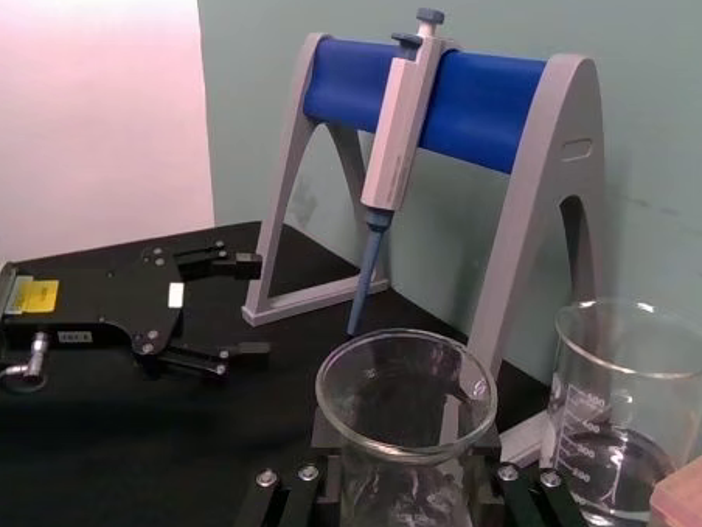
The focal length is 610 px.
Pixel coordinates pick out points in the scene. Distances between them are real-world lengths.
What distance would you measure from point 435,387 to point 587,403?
0.212 metres

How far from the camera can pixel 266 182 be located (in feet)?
3.019

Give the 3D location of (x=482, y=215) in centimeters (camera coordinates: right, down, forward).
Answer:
(11.9, -4.4, 54.8)

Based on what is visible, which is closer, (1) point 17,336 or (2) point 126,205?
(1) point 17,336

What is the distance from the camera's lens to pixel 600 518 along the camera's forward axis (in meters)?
0.367

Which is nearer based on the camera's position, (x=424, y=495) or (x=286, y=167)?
(x=424, y=495)

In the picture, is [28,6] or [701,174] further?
[28,6]

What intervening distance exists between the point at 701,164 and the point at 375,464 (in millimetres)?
323

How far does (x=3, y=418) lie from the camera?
1.539 ft

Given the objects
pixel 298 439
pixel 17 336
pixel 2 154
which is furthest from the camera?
pixel 2 154

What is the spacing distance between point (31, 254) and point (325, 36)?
2.425 ft

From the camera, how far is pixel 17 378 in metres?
0.345

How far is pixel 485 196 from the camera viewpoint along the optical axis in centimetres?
54.0

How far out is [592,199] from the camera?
37.0 centimetres

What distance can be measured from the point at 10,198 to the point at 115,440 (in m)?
0.701

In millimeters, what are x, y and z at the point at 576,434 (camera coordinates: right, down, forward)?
(134, 101, 361)

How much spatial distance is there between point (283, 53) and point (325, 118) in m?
0.310

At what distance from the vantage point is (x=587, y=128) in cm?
34.4

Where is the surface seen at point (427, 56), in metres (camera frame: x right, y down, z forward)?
(0.051, -0.137, 0.397)

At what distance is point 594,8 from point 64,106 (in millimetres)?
845

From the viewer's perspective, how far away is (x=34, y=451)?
43.5cm

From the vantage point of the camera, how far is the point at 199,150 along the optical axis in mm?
1090

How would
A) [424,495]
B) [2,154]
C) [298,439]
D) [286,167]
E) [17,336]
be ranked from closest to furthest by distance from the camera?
1. [424,495]
2. [17,336]
3. [298,439]
4. [286,167]
5. [2,154]
